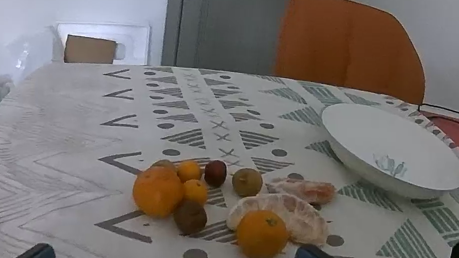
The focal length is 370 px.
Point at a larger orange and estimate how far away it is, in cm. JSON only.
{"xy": [159, 187], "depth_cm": 29.2}
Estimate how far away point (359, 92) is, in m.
0.660
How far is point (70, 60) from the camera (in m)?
1.716
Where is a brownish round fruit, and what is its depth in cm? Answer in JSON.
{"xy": [214, 169], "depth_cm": 34.7}
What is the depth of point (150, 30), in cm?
173.1
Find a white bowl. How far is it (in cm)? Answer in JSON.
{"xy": [379, 144], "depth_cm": 45.5}
